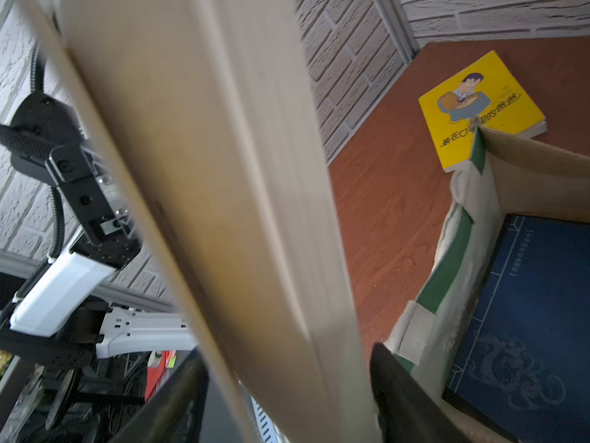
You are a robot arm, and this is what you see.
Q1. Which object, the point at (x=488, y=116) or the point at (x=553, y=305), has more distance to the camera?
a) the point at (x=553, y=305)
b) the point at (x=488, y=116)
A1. b) the point at (x=488, y=116)

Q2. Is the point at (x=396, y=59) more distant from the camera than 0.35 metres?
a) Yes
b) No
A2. a) Yes

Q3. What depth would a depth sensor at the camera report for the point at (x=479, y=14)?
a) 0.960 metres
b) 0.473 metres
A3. b) 0.473 metres

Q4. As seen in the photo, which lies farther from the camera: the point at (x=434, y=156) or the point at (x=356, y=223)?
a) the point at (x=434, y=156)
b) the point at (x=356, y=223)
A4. b) the point at (x=356, y=223)

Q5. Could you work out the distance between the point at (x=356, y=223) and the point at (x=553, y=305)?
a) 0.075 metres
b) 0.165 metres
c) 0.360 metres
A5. c) 0.360 metres

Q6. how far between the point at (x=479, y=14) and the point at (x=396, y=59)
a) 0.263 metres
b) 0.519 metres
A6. a) 0.263 metres

